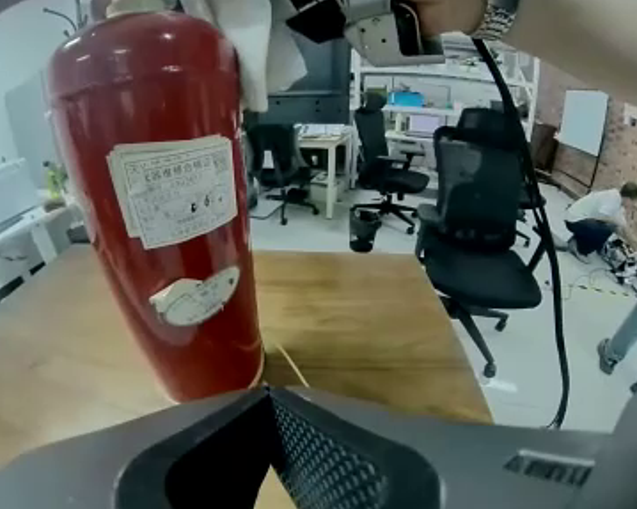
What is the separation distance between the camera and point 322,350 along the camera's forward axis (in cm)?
40.1

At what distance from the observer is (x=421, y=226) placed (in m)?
1.22

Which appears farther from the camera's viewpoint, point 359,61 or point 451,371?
point 359,61

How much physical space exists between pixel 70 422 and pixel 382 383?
435 mm

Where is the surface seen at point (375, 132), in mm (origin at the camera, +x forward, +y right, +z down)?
(2222, 515, -1050)

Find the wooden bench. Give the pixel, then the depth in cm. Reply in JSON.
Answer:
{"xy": [364, 318], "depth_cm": 46.6}

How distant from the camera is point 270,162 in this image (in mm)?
2215

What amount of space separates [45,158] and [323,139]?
213.3 centimetres

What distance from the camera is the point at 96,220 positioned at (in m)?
0.12

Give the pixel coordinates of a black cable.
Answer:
(556, 295)

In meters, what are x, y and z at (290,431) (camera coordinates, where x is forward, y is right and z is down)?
(0.088, -0.008, 0.065)

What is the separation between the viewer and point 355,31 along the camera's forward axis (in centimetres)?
15.7

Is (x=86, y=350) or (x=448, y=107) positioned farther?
(x=448, y=107)

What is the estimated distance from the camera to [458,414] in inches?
12.36

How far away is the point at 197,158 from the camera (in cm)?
13.2

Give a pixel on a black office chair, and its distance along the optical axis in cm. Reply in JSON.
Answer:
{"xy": [488, 227], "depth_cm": 132.3}

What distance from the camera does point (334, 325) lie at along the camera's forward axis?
17.62 inches

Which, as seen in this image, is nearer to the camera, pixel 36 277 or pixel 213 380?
pixel 213 380

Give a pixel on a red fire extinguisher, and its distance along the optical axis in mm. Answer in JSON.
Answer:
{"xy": [158, 211], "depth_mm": 128}

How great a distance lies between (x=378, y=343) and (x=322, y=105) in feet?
2.71

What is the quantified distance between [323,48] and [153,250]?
3.238 ft
